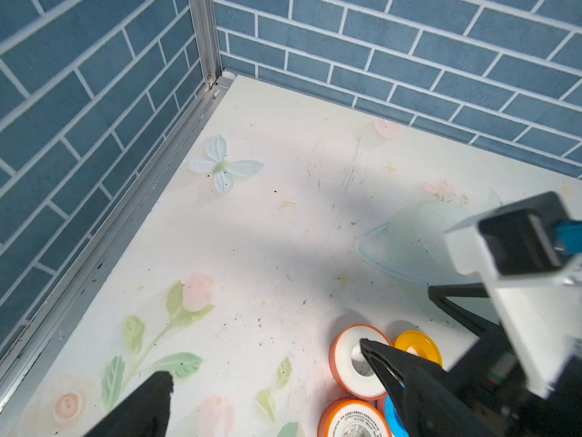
The surface at (391, 80) lies at roughly 48.0 centimeters from the camera.
Seen from the camera, of the surface at (116, 393) and the surface at (419, 192) the further one is the surface at (419, 192).
The surface at (360, 178) sits 42.3 centimeters from the camera.
Measured from the camera, the surface at (362, 118) sits behind the surface at (81, 99) by 19.1 centimeters.
The depth of the surface at (151, 137) is 44.8 centimeters.
